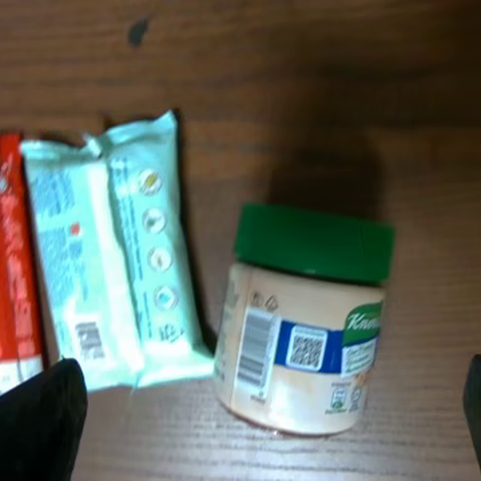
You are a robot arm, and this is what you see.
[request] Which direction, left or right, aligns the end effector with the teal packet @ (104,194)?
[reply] left
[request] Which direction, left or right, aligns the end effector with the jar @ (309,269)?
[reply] right
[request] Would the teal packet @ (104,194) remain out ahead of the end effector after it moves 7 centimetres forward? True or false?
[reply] True.
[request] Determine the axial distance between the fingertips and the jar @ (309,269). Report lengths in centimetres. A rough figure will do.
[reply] 6
